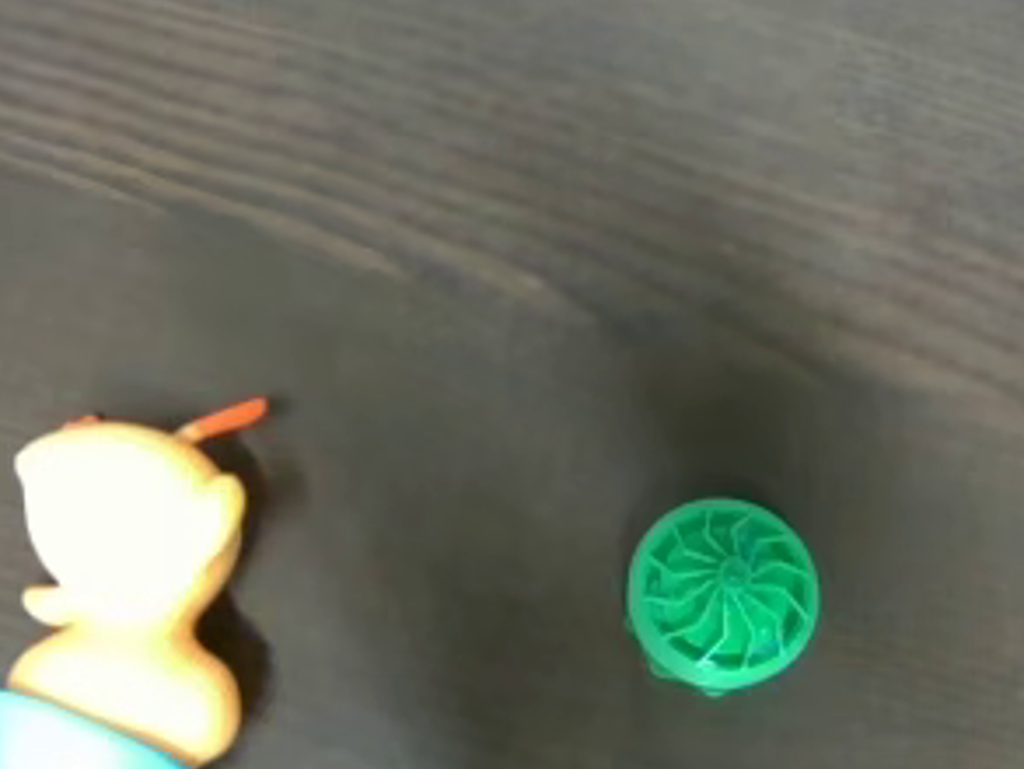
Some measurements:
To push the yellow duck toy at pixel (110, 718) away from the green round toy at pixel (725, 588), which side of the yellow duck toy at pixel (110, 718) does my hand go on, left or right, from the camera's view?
Right

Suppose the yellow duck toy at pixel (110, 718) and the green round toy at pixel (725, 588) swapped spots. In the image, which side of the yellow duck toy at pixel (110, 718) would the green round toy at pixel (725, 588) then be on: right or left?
Left

